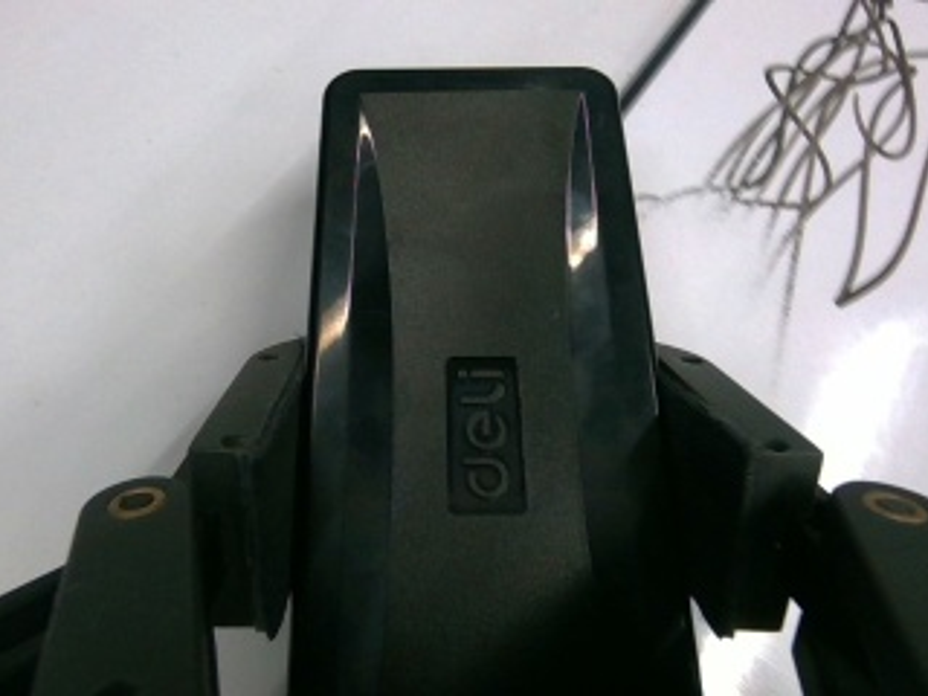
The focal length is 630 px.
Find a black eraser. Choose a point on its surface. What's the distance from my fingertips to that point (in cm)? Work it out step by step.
Where the fingertips would meet: pixel (471, 390), depth ≈ 11.4 cm
Black eraser: pixel (471, 361), depth ≈ 8.1 cm
Ahead = object depth - fingertip depth = 8.1 - 11.4 = -3.3 cm
Right of the fingertips ≈ -0.3 cm
Down from the fingertips ≈ -0.6 cm
Distance = √(ahead² + right² + down²) = √((-3.3)² + (-0.3)² + (-0.6)²) = 3.4 cm
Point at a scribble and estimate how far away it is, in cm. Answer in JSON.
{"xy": [868, 131], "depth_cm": 14.2}
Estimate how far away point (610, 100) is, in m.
0.094
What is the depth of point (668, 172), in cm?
13.8
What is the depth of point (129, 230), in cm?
13.9
